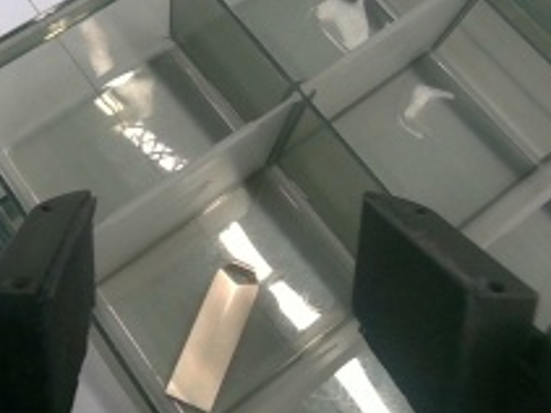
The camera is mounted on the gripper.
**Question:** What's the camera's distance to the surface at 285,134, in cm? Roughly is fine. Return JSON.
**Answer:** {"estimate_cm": 14}

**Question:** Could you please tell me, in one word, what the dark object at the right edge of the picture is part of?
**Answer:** Gripper

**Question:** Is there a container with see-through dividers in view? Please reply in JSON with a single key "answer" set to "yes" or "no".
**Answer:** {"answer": "yes"}

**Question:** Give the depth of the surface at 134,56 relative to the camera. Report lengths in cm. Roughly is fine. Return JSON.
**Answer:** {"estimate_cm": 16}

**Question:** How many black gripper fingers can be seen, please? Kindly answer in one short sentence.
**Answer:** There are two black gripper fingers.

